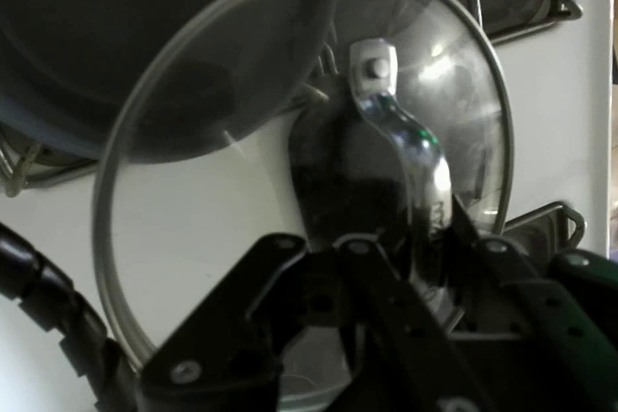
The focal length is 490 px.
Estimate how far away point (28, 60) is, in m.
0.246
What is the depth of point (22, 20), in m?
0.245
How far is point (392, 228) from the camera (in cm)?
14.5
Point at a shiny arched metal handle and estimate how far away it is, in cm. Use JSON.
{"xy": [373, 72], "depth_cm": 15.7}
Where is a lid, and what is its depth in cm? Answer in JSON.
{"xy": [384, 137], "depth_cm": 15.2}
